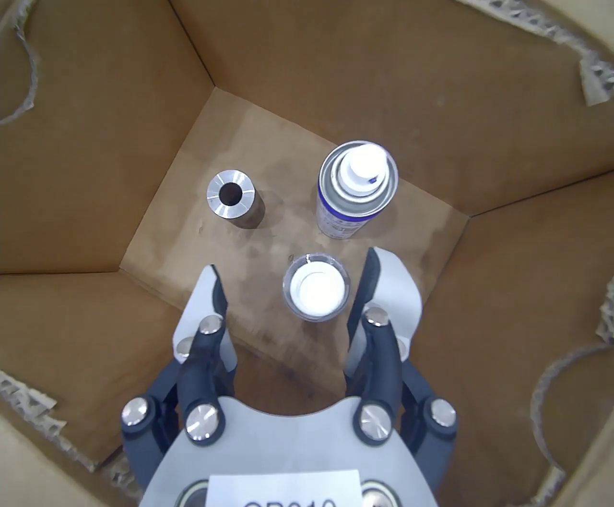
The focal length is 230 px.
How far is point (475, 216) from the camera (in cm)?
21.0
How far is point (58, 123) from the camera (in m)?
0.13
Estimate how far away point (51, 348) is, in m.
0.12
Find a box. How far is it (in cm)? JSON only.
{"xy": [336, 71], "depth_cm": 14.4}
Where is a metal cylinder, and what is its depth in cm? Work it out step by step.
Position in the image: (233, 199)
Opposite edges: (225, 219), (249, 178)
Apparent size = √((249 - 225)² + (219 - 178)²) = 48 px
Actual size ≈ 3.7 cm
Distance from the camera = focal length · actual size / apparent size = 230 · 3.7 / 48 = 17.7 cm
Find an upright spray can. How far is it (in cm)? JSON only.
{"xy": [358, 189], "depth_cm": 11.6}
